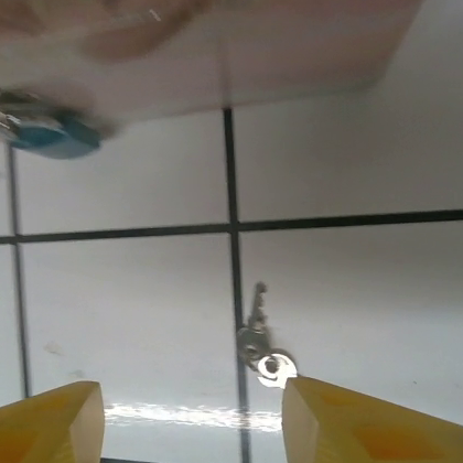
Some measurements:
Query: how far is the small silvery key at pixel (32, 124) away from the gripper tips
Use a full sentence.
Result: The separation between the fingertips and the small silvery key at pixel (32, 124) measures 9.8 centimetres.
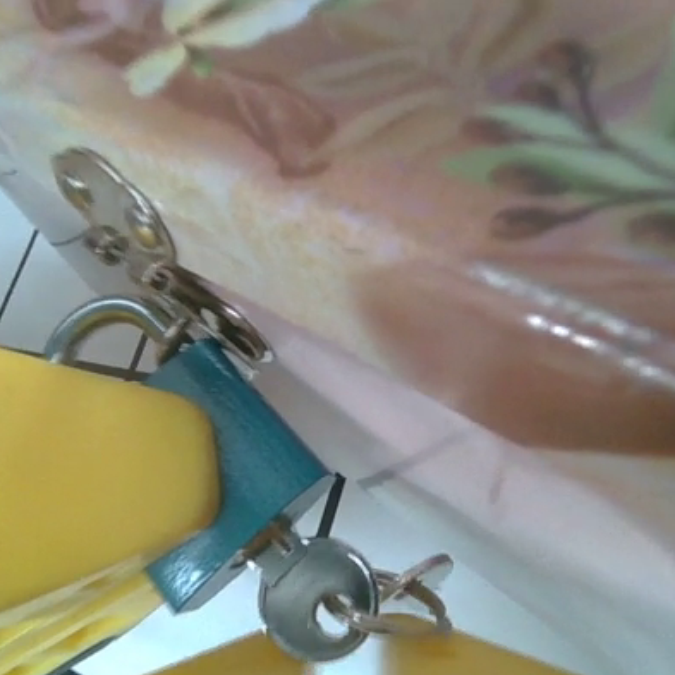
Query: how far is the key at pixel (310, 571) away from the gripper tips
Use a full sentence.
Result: The separation between the fingertips and the key at pixel (310, 571) measures 1.7 centimetres.
